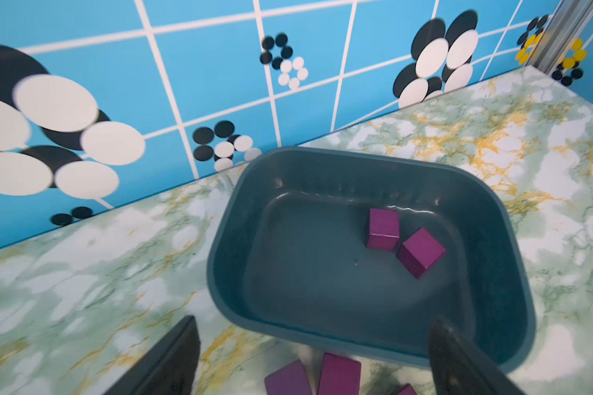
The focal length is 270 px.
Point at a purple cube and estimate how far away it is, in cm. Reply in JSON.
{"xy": [341, 370], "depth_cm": 20.2}
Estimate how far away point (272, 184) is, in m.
0.303
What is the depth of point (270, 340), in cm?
23.8
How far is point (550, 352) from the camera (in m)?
0.230
